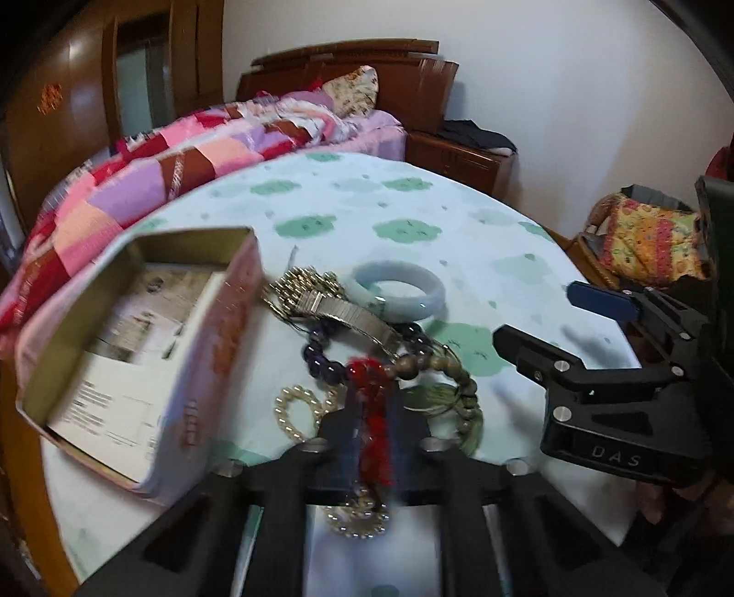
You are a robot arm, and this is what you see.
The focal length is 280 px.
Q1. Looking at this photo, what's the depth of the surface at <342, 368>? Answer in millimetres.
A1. 149 mm, roughly.

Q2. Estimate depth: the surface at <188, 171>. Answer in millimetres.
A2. The camera is 650 mm from the surface at <188, 171>.

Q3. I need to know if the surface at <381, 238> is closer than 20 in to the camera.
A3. yes

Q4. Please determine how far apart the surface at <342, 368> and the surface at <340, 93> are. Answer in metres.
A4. roughly 1.703 m

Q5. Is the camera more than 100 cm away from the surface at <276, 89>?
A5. yes

